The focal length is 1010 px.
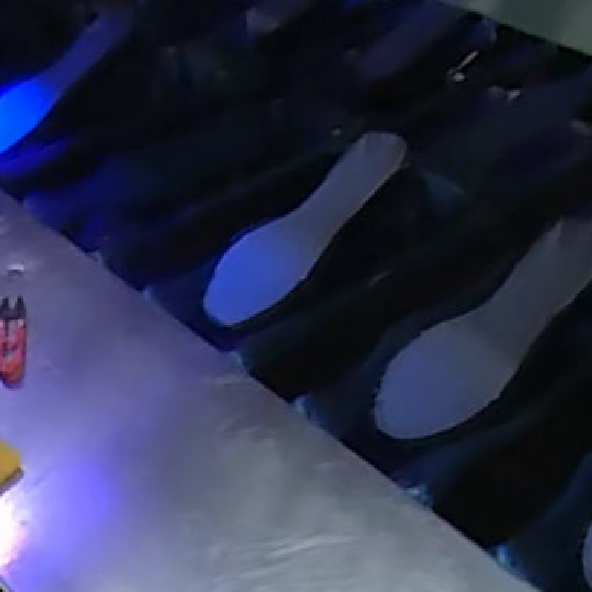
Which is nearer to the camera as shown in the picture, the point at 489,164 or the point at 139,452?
the point at 139,452

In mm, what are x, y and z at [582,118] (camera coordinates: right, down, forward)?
(356, -221, 1289)

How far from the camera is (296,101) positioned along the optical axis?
3.901 ft

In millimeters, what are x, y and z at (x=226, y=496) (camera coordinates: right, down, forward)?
(-46, 132, 662)

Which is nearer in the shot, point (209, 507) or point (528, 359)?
point (209, 507)

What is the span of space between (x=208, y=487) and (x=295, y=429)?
3.00 inches

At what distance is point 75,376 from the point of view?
75.7 centimetres

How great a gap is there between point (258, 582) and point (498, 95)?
903mm

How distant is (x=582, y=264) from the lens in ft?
2.699

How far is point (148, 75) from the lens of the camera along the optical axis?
1.165m

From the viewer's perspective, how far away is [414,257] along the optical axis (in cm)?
94.8

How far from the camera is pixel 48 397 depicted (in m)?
0.743

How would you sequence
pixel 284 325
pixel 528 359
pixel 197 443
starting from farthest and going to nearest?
pixel 284 325
pixel 528 359
pixel 197 443

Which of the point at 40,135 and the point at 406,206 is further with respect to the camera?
the point at 40,135

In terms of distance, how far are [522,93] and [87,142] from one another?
57.4 centimetres

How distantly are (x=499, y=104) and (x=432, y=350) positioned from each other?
0.609 metres

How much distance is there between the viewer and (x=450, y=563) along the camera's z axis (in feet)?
2.051

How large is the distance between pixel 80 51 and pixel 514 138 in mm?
521

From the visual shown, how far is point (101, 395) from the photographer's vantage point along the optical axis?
0.740 metres

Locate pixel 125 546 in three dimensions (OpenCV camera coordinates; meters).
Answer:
(-0.110, 0.162, 0.643)

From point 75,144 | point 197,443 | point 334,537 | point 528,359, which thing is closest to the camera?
point 334,537

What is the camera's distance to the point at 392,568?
61.8 cm

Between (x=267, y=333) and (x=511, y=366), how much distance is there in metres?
0.208
